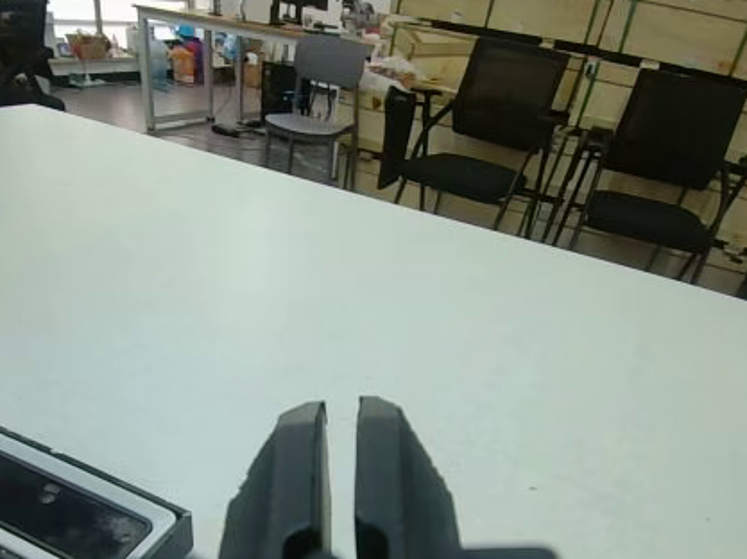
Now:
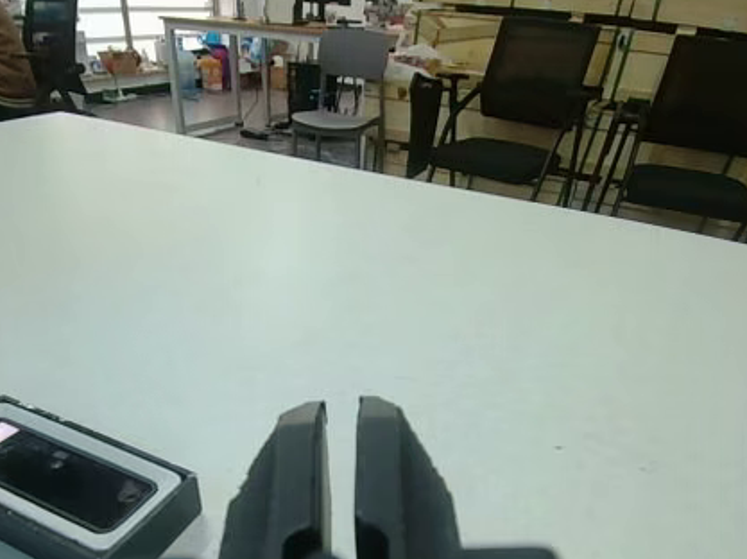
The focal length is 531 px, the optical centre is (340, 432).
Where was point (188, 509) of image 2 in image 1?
[183, 546]
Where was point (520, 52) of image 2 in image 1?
[492, 73]
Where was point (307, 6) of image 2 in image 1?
[284, 7]
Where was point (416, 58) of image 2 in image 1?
[391, 70]
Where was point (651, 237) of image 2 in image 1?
[614, 275]
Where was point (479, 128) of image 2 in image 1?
[450, 144]
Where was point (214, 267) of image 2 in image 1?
[196, 285]
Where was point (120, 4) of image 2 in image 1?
out of view
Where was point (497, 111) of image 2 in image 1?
[468, 129]
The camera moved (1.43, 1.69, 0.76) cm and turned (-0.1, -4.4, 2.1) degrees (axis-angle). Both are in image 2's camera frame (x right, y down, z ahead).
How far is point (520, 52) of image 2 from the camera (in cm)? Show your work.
In image 1: (492, 73)
Lens distortion: small
Corrected for the turn = (492, 73) rotated by (0.1, 4.4, -2.1) degrees = (524, 57)
Disparity in y = 57 - 52 = 5 px, too small to triangulate
Estimated depth ≈ 219.0 cm
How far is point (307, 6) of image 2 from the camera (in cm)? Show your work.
In image 1: (284, 7)
Lens distortion: small
Corrected for the turn = (284, 7) rotated by (0.1, 4.4, -2.1) degrees = (309, 10)
Disparity in y = 10 - 6 = 4 px, too small to triangulate
Estimated depth ≈ 309.3 cm
